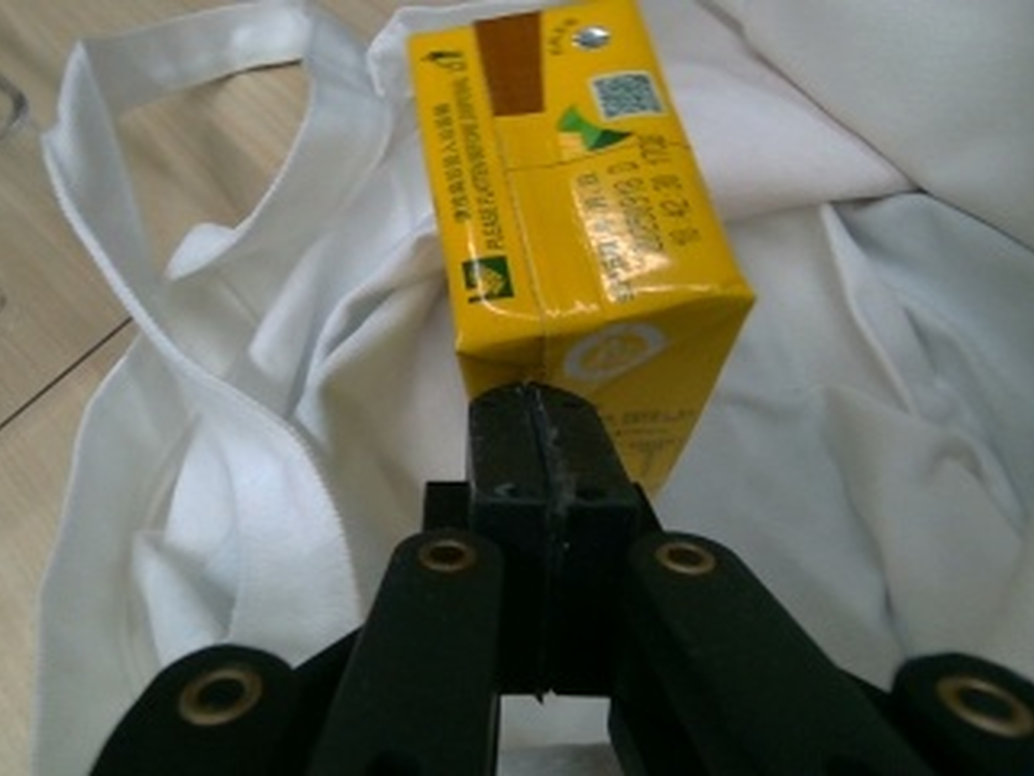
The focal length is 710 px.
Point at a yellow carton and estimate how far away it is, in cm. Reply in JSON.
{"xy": [580, 211], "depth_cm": 10.8}
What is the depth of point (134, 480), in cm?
17.9
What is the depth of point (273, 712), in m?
0.054
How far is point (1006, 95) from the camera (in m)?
0.161
